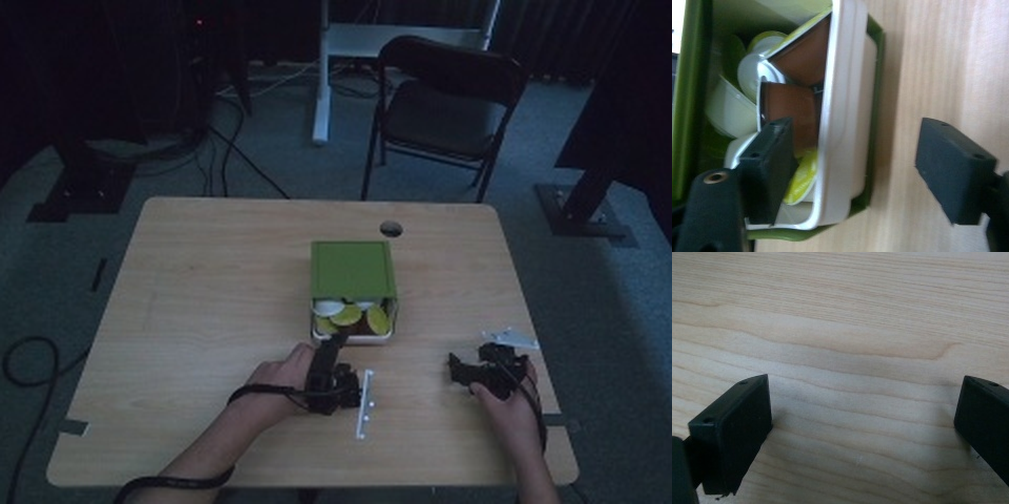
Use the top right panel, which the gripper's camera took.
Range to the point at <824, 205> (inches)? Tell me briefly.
About 4.5 in.
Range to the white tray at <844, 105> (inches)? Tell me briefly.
About 4.7 in.
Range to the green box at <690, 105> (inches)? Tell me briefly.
About 4.7 in.
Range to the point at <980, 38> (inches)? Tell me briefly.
About 4.5 in.
